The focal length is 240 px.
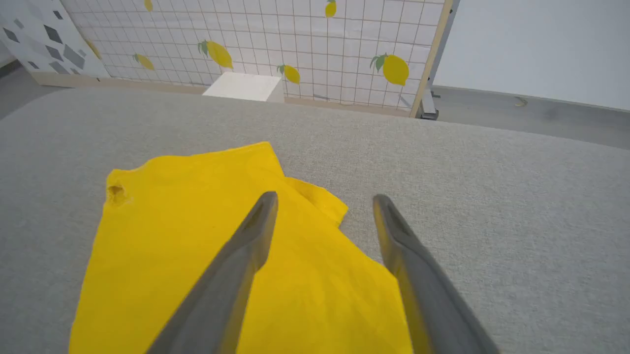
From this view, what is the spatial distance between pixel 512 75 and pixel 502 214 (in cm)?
90.4

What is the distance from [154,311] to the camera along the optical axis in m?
0.166

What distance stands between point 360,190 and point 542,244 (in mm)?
158

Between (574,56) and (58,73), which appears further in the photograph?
(58,73)

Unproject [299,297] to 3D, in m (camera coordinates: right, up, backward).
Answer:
(-0.011, -0.086, -0.171)

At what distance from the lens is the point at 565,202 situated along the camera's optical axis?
0.739 feet

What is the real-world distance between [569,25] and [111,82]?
170.4 cm

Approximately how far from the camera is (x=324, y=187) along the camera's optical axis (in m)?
0.233

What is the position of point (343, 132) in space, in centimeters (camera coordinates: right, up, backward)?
(3.5, 5.4, -29.9)

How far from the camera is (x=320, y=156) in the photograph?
0.265 meters

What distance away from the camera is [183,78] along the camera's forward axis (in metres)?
0.937

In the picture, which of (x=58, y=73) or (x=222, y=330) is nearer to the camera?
(x=222, y=330)

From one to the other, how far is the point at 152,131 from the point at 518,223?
0.407m

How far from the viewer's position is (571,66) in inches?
30.09

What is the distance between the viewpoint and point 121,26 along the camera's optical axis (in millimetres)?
820

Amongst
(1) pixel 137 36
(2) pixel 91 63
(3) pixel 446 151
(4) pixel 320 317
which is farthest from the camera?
(2) pixel 91 63

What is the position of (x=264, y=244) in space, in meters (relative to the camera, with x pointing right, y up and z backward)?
(-0.019, -0.025, -0.088)

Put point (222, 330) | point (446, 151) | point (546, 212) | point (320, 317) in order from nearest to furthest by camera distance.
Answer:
point (222, 330) → point (320, 317) → point (546, 212) → point (446, 151)

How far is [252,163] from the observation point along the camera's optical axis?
24.9 cm

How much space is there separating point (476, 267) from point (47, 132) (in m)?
0.516

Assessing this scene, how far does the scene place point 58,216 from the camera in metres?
0.215

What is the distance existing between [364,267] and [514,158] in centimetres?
22.4

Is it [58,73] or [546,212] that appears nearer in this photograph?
[546,212]
